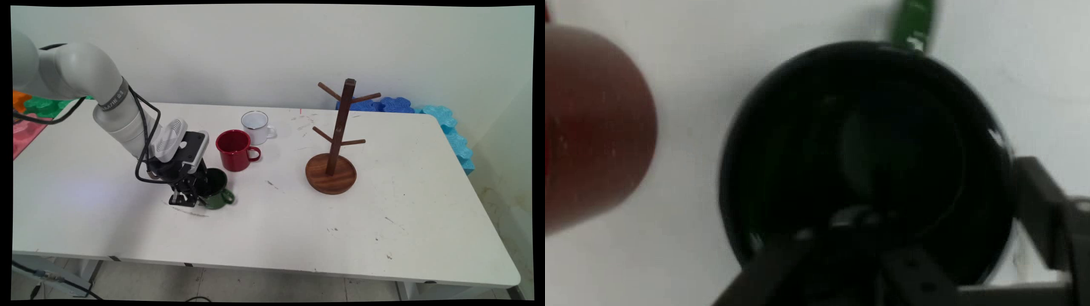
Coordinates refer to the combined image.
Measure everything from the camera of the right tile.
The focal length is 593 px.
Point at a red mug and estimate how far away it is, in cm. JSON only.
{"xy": [589, 124], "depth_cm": 20.9}
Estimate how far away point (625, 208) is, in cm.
27.0
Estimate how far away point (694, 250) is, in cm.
26.9
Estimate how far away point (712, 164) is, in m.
0.264
